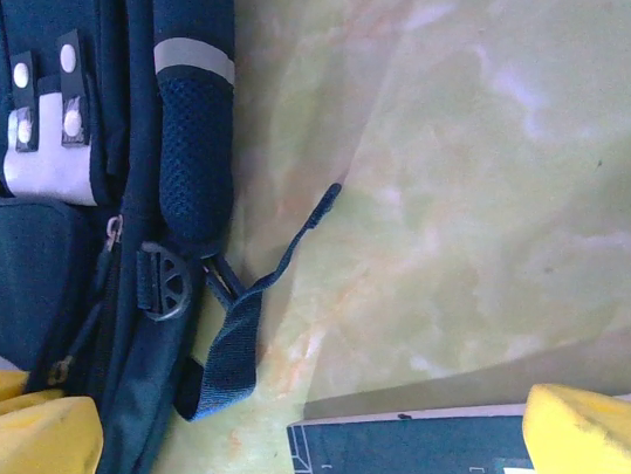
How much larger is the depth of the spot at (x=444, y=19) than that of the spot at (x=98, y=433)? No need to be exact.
approximately 71 millimeters

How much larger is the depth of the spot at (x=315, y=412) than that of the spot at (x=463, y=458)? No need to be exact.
approximately 45 millimeters

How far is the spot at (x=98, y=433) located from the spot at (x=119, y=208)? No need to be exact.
approximately 143 millimeters

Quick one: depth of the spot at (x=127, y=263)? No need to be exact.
approximately 202 millimeters

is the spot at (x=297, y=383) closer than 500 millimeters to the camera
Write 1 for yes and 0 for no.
1

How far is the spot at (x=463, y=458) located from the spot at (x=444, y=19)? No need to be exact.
approximately 152 millimeters

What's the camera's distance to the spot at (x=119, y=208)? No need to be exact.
approximately 219 millimeters

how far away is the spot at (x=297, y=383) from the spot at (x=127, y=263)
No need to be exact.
approximately 93 millimeters

